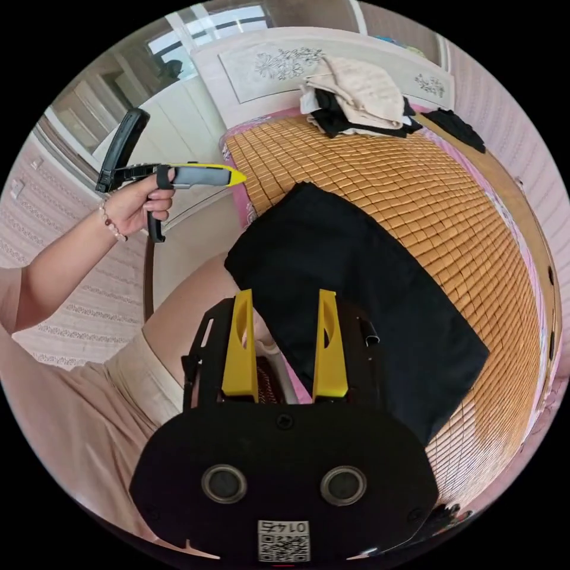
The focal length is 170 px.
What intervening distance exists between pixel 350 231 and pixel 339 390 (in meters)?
0.267

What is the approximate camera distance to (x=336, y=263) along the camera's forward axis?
0.254 meters

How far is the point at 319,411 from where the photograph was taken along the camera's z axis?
4.6 centimetres

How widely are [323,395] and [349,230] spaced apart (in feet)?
0.888

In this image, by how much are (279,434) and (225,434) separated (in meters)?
0.017

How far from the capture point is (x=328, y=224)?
27.3 centimetres

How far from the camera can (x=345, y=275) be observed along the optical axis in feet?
0.824

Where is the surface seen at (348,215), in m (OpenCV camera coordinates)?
(0.111, -0.133, 0.270)

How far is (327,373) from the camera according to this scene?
64mm

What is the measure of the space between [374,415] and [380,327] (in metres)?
0.212

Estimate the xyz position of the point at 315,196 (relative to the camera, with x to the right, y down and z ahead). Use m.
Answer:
(0.056, -0.181, 0.289)

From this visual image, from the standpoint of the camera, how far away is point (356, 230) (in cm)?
26.5

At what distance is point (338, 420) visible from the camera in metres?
0.043

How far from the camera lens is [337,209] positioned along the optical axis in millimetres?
275

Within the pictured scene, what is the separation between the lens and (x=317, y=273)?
253 mm

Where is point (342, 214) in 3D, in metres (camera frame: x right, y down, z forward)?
(0.102, -0.137, 0.272)
